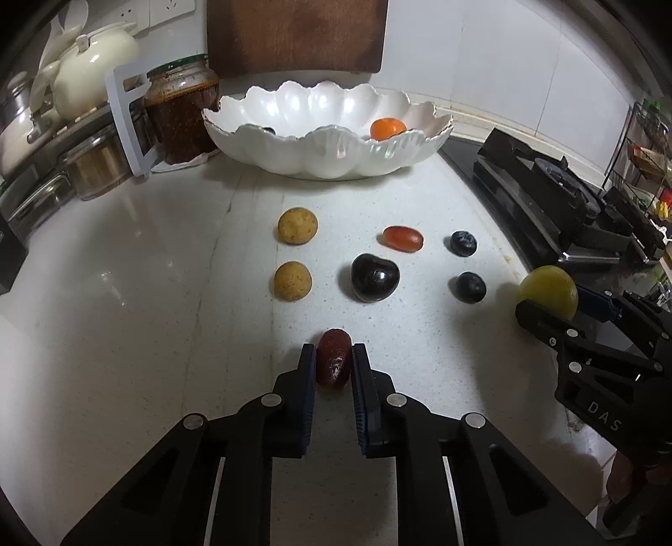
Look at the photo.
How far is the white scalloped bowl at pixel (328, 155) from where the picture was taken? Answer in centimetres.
17.7

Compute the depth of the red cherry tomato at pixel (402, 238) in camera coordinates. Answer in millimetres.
176

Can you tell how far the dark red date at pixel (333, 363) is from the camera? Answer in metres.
0.115

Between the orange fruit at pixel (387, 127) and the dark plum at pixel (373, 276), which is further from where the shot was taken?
orange fruit

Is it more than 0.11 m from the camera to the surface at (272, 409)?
no

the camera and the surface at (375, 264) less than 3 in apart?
no

